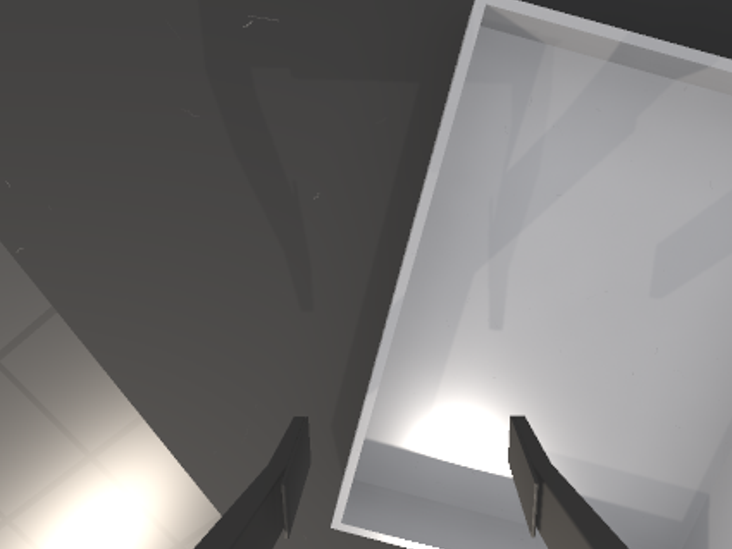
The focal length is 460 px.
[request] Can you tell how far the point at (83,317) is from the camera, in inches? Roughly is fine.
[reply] The camera is 8 inches from the point at (83,317).
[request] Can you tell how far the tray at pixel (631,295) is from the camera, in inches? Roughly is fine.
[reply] The camera is 7 inches from the tray at pixel (631,295).
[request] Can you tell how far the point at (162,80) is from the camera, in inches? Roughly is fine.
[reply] The camera is 7 inches from the point at (162,80).
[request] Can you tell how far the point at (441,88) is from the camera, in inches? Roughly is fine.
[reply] The camera is 6 inches from the point at (441,88).
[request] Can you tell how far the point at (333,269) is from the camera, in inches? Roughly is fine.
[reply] The camera is 7 inches from the point at (333,269).
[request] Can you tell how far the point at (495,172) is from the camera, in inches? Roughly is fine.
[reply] The camera is 7 inches from the point at (495,172).
